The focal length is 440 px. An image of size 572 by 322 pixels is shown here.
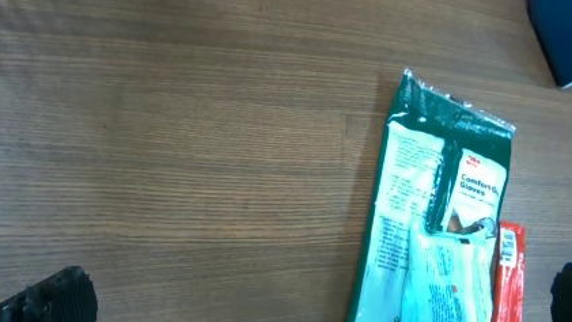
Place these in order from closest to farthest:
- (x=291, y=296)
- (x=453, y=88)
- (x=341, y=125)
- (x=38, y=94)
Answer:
1. (x=38, y=94)
2. (x=291, y=296)
3. (x=341, y=125)
4. (x=453, y=88)

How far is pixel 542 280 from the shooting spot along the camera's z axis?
0.40m

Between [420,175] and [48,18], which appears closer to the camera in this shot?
[48,18]

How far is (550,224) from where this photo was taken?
411 millimetres

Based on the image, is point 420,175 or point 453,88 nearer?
point 420,175

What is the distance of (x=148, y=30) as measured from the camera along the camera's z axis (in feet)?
1.00

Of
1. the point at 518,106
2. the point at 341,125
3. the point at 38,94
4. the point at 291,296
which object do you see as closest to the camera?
the point at 38,94

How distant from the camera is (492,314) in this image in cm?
36.3

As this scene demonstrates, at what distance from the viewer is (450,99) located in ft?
1.22

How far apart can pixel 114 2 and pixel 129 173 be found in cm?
11.5

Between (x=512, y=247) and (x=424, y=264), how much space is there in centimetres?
11.8

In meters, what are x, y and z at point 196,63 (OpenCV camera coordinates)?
(-0.062, -0.069, 0.314)

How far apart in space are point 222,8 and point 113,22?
75 millimetres

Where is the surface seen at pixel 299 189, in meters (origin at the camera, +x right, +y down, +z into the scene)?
(0.011, 0.021, 0.330)

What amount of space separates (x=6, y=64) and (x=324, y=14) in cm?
22.1

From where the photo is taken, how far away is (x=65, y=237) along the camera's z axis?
279mm

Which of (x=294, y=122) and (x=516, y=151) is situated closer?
(x=294, y=122)

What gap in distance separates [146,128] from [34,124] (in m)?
0.06

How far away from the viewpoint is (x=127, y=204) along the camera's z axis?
0.957 ft

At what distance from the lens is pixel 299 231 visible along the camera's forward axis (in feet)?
1.07

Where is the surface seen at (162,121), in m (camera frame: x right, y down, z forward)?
(-0.082, -0.027, 0.303)

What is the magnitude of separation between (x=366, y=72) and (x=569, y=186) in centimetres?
25.3

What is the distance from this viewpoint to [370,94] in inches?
14.07
